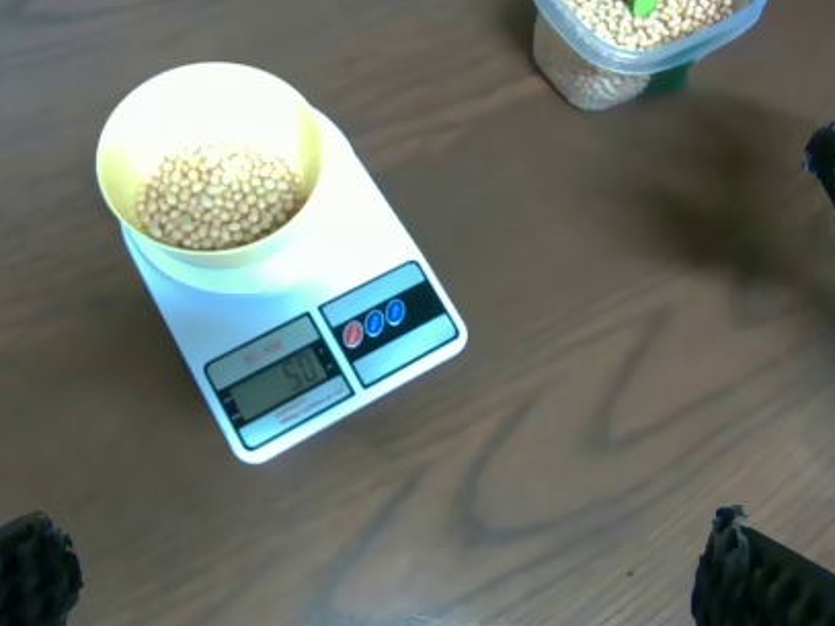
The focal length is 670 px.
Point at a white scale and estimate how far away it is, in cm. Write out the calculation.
Position in the image: (308, 329)
Edge pixels: (182, 352), (403, 227)
Apparent size = √((403 - 182)² + (352 - 227)²) = 254 px
Real size ≈ 14.9 cm
Depth = focal length × real size / apparent size = 670 × 14.9 / 254 = 39.3 cm
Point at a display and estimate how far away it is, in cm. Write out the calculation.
Position in the image: (294, 374)
Edge pixels: (236, 405), (319, 361)
Apparent size = √((319 - 236)² + (405 - 361)²) = 94 px
Real size ≈ 5.2 cm
Depth = focal length × real size / apparent size = 670 × 5.2 / 94 = 37.1 cm
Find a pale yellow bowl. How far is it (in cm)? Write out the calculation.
Position in the image: (212, 101)
Edge pixels: (98, 184), (321, 148)
Apparent size = √((321 - 98)² + (184 - 148)²) = 226 px
Real size ≈ 11.7 cm
Depth = focal length × real size / apparent size = 670 × 11.7 / 226 = 34.7 cm
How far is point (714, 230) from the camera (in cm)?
45.8
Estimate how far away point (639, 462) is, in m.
0.392
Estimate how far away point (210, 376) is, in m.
0.364
